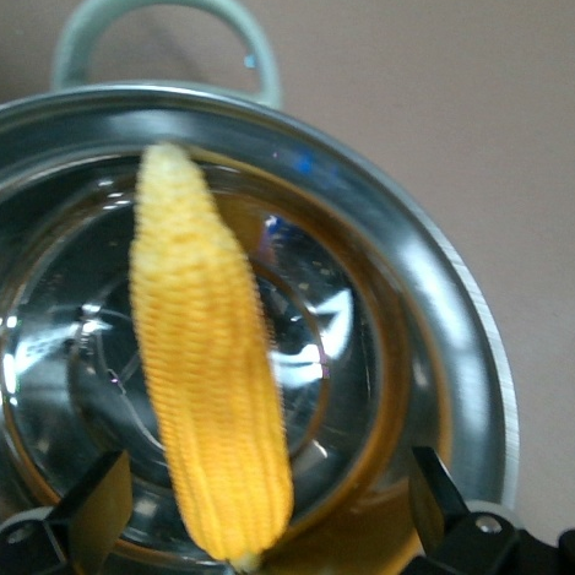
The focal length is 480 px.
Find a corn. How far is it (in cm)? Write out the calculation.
Location: (209, 391)
Endpoints: (143, 370), (270, 345)
Apparent size = √((270 − 143)² + (370 − 345)²) = 129 px
True size ≈ 5.1 cm
Distance from the camera = focal length × true size / apparent size = 480 × 5.1 / 129 = 19.0 cm
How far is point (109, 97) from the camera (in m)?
0.158
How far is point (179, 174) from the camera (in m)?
0.170
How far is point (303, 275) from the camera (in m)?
0.267
